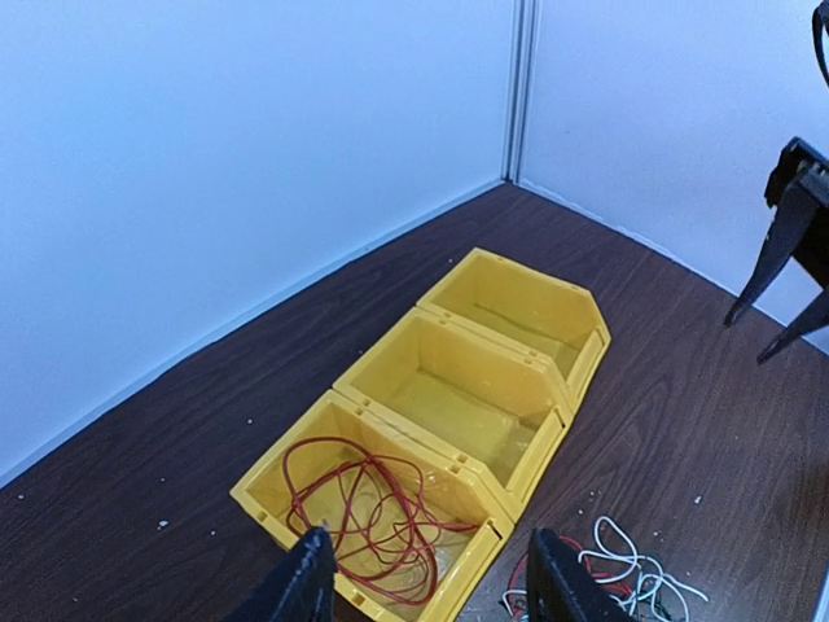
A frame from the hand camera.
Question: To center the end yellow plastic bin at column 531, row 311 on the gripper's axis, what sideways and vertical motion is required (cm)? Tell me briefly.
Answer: Shift 11.6 centimeters to the right and 10.1 centimeters down.

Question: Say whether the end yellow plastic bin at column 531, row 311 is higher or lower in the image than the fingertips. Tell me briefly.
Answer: The end yellow plastic bin at column 531, row 311 is higher in the image.

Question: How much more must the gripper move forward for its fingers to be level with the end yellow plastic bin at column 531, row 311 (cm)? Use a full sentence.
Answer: The forward offset of the end yellow plastic bin at column 531, row 311 from the gripper's fingertips along the tool axis is 38.8 centimeters.

